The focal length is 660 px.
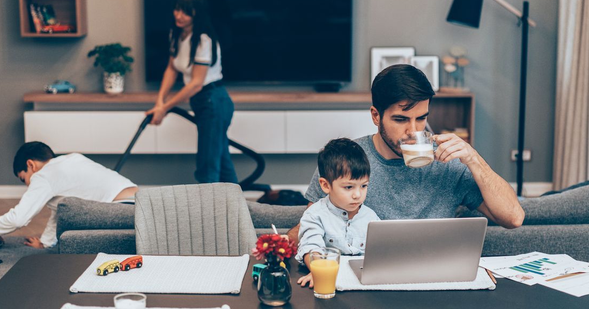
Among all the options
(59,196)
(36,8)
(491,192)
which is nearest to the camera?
(491,192)

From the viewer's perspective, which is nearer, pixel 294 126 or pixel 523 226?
pixel 523 226

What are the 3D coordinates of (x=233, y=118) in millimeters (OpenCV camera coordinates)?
(-453, -267, 4826)

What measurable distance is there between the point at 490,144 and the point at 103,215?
11.9ft

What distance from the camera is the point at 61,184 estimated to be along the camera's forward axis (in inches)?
109

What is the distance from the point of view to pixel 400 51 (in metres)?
4.93

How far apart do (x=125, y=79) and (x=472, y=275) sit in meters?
3.96

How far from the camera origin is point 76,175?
2783mm

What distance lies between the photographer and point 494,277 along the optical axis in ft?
5.11

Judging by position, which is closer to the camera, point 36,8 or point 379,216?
point 379,216

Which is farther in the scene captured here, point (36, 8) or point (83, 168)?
point (36, 8)

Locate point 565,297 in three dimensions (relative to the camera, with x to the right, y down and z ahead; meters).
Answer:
(0.59, 0.31, 1.44)

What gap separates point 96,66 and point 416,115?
11.8 feet

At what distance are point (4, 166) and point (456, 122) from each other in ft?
11.3

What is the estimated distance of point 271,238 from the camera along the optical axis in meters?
1.38

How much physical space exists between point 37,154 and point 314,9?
2.61 metres

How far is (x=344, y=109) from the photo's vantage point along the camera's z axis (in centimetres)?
489

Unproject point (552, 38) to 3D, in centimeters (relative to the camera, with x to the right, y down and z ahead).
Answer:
(196, -88, 500)

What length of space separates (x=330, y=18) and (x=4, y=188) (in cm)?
282

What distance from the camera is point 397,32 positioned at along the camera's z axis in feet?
16.3

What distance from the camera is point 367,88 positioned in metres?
5.04

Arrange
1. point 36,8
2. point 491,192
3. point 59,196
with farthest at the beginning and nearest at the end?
point 36,8
point 59,196
point 491,192

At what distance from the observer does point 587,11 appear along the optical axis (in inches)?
177
